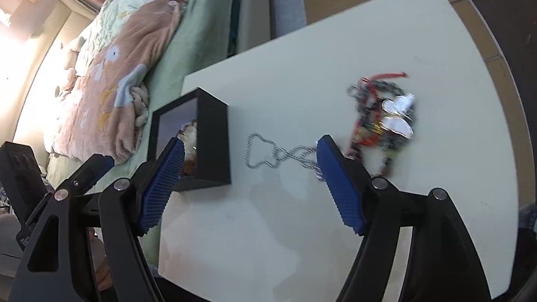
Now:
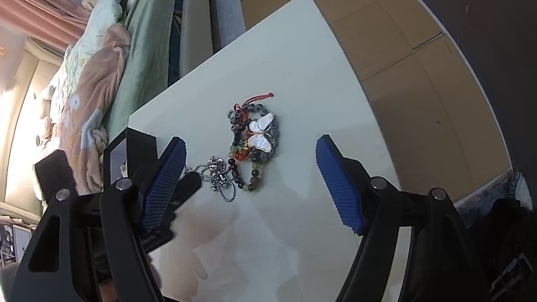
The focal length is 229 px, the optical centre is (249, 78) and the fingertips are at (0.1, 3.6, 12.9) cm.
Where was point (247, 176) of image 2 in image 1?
[371, 165]
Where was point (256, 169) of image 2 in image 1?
[389, 157]
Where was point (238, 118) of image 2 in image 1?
[366, 95]
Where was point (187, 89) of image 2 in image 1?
[274, 57]
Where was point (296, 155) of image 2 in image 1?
[432, 144]
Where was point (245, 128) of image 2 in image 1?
[375, 108]
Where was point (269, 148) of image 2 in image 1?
[409, 134]
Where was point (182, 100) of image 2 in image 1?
[268, 68]
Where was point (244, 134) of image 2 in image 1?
[374, 115]
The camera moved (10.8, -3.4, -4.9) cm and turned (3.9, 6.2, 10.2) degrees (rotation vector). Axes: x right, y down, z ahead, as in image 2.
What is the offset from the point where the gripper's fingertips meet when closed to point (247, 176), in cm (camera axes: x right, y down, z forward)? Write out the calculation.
Match in image 1: (371, 165)
Lens distortion: too large to triangulate
Estimated depth ≈ 23.3 cm
Right of the camera ≈ -0.3 cm
Down from the camera ≈ 10.6 cm
From the fingertips = (right, down, depth) − fingertips = (-0.3, 10.6, 23.3) − (0.1, 3.6, 12.9) = (-0.4, 7.0, 10.4) cm
Between the fingers? no
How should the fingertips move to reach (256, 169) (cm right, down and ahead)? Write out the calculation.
Match in image 1: (389, 157)
Lens distortion: too large to triangulate
Estimated depth ≈ 22.2 cm
Right of the camera ≈ 0.7 cm
Down from the camera ≈ 9.3 cm
From the fingertips = (right, down, depth) − fingertips = (0.7, 9.3, 22.2) − (0.1, 3.6, 12.9) = (0.6, 5.7, 9.3) cm
Between the fingers? no
